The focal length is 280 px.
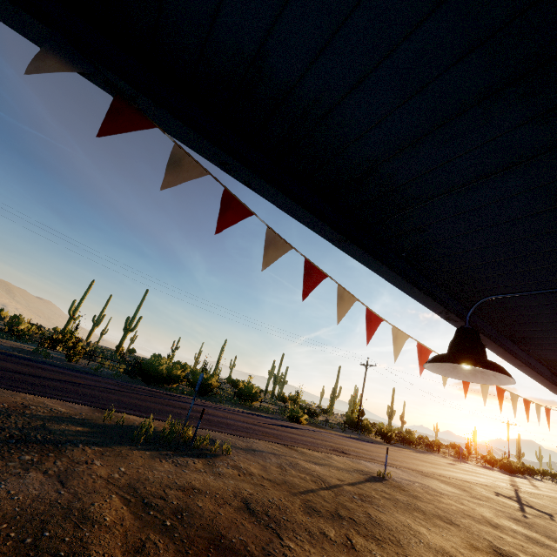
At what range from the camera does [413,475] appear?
14.0 metres

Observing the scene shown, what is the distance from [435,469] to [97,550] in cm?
2206

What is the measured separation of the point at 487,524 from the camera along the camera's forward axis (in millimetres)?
9086

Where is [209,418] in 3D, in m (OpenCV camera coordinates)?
(-3.02, 6.09, 12.15)

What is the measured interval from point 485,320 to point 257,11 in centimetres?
532

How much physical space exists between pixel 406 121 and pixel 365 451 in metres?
19.7

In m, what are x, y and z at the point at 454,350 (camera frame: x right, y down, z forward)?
(1.19, 0.48, 1.88)

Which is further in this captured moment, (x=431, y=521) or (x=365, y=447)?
(x=365, y=447)

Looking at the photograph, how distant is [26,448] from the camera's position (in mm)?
4742

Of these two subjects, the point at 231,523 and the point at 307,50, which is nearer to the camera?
the point at 307,50

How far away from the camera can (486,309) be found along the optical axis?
4.40m

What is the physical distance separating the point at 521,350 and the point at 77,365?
21.1 m

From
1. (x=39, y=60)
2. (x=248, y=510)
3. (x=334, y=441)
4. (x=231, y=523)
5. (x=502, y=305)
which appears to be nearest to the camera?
(x=39, y=60)

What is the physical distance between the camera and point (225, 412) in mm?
16000

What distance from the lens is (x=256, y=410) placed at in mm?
22922

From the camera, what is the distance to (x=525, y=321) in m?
4.39

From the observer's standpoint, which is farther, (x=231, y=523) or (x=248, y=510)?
(x=248, y=510)

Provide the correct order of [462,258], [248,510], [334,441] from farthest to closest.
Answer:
[334,441] > [248,510] > [462,258]

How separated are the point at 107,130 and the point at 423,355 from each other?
406cm

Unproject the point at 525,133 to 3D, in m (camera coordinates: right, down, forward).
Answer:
(1.73, -1.02, 1.96)

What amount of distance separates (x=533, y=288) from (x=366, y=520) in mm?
6108

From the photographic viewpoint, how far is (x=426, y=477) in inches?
578

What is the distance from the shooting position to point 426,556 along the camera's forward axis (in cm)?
554
